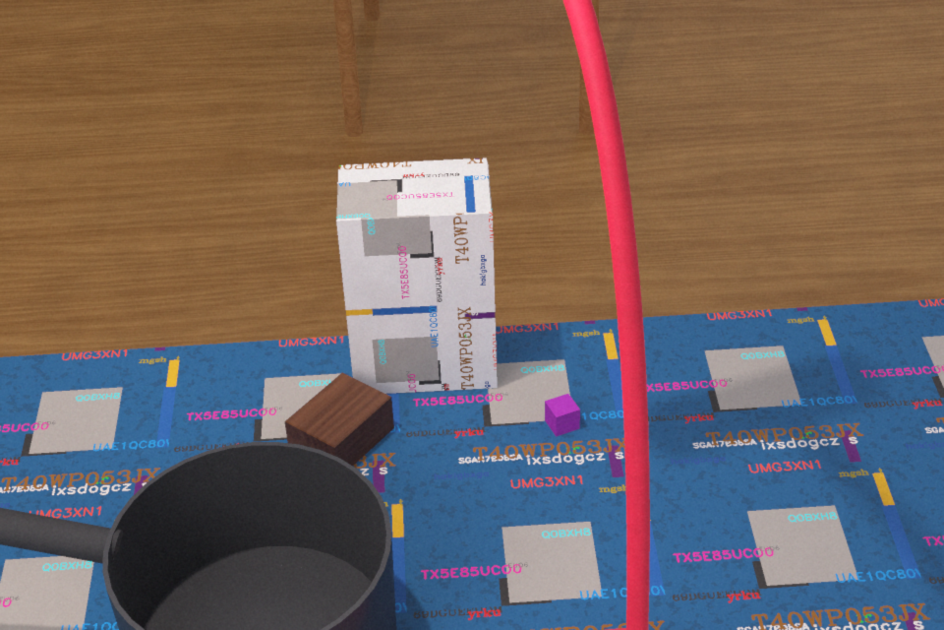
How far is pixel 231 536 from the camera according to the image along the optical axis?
104.1cm

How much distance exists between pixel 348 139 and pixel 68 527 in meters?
1.678

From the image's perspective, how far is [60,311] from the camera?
224.9cm

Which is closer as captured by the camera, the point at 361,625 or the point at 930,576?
the point at 361,625

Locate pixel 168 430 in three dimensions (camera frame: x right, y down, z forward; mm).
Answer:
(-220, 84, 1149)

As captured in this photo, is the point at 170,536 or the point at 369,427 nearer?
the point at 170,536

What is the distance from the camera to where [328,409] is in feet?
3.652

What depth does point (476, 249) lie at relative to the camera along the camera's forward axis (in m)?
1.090

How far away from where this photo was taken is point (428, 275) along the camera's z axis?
1.102 m

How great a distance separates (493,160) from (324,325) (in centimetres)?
46.4

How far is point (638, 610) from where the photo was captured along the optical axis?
0.845 m

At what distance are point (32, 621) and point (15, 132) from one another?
174.1 centimetres

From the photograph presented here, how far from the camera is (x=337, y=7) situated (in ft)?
7.958

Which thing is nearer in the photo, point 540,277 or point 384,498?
point 384,498

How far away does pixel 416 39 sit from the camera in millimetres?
2810

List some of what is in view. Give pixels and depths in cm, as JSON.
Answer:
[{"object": "block", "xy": [561, 414], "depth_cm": 112.1}]

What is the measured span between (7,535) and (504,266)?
1.412 meters

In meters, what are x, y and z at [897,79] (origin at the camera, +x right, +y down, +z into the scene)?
(0.715, -0.396, 2.660)
